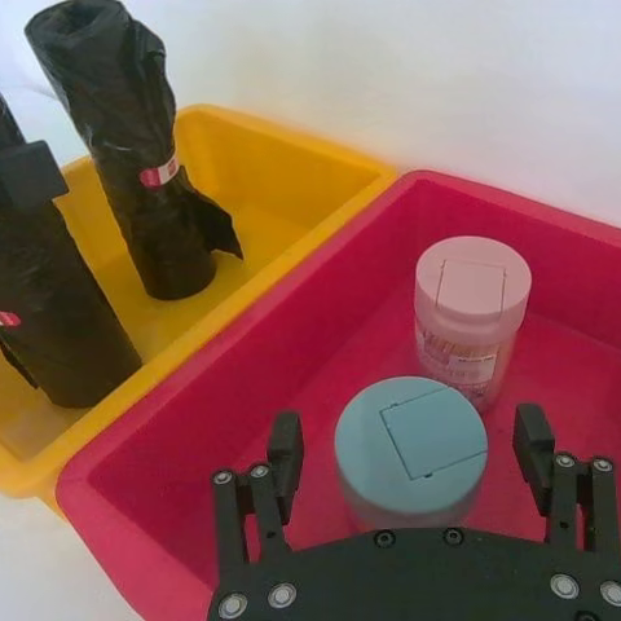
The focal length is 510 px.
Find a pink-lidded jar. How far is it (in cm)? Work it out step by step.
Location: (472, 285)
Endpoints: (415, 302), (515, 334)
Apparent size = sqrt((515 - 415)^2 + (334 - 302)^2) = 105 px
Real size: about 4.5 cm
Depth = focal length * real size / apparent size = 510 * 4.5 / 105 = 21.9 cm
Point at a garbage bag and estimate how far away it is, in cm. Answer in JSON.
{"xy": [102, 58], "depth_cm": 21.5}
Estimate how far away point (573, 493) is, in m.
0.14
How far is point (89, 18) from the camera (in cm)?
22.2
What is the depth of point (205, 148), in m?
0.38
